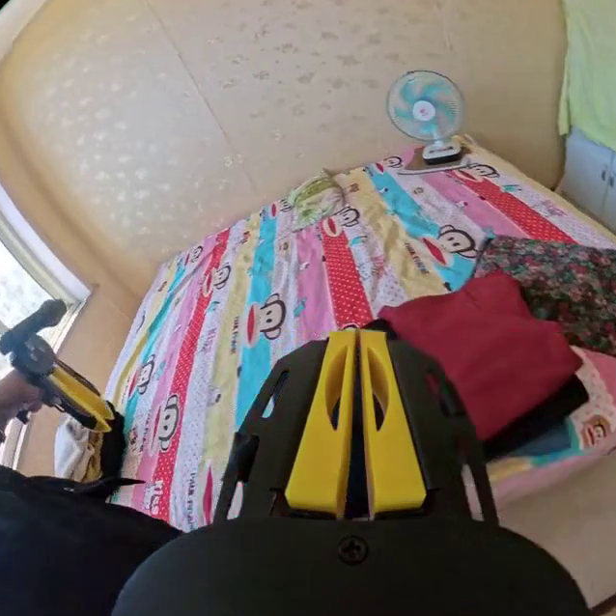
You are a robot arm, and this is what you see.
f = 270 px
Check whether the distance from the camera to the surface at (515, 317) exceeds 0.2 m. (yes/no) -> yes
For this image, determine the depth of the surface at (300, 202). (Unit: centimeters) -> 121.2 cm
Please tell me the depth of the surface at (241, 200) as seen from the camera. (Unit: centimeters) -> 147.8 cm
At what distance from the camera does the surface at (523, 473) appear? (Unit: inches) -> 9.9 in
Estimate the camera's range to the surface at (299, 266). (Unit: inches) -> 36.2 in
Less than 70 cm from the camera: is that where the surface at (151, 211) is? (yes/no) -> no
